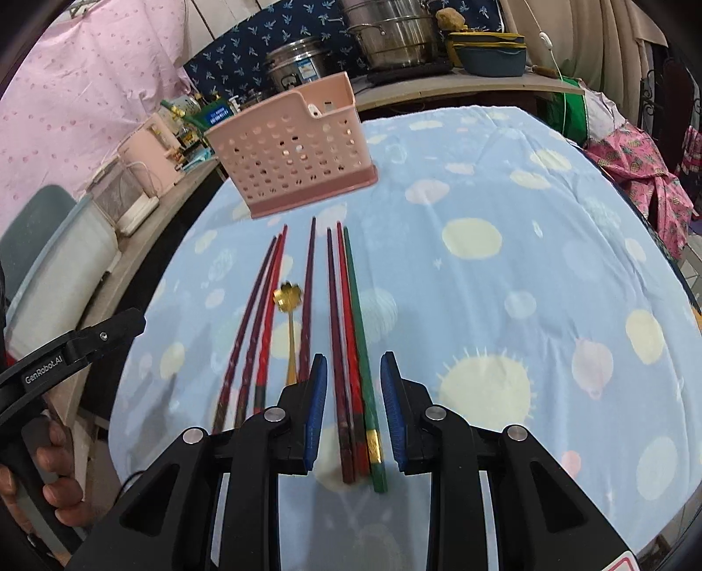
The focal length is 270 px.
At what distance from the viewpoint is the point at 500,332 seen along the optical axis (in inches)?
6.40

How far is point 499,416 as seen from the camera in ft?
0.44

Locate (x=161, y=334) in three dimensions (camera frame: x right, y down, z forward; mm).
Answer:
(-247, 51, 285)

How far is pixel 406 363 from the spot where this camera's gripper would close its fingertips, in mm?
57

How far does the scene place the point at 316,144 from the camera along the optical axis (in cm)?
27.7

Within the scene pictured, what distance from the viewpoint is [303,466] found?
0.212ft

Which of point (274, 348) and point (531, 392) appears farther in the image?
point (274, 348)

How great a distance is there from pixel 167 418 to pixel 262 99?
3.848ft

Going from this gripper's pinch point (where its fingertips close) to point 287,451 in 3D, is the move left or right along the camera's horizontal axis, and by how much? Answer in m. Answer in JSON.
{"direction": "left", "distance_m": 0.020}

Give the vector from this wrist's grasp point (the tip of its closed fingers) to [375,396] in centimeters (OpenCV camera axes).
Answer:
(1.4, 2.9, 3.7)

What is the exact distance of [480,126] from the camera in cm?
35.2

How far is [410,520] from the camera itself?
0.11 metres

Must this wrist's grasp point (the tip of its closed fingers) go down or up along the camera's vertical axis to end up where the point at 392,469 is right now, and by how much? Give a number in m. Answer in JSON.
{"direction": "down", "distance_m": 0.066}

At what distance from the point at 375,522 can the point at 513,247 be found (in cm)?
22.4

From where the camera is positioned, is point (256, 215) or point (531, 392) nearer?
point (531, 392)

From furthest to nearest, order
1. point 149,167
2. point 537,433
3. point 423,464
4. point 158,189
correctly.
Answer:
1. point 158,189
2. point 149,167
3. point 537,433
4. point 423,464

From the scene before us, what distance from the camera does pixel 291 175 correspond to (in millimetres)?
305

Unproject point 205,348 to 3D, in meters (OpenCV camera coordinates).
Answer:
(-0.149, 0.054, 0.243)

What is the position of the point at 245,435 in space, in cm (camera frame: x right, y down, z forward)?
(-3.1, 4.0, 6.6)

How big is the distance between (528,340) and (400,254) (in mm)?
126

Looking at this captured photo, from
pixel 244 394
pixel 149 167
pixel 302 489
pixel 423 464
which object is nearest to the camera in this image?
pixel 423 464

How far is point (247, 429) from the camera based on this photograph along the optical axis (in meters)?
0.07

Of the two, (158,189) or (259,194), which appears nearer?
(259,194)

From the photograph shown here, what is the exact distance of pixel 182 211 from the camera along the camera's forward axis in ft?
2.01

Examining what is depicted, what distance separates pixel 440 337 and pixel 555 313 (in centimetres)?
8.8

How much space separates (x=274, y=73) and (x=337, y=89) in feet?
2.41

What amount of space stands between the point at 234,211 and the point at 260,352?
283 millimetres
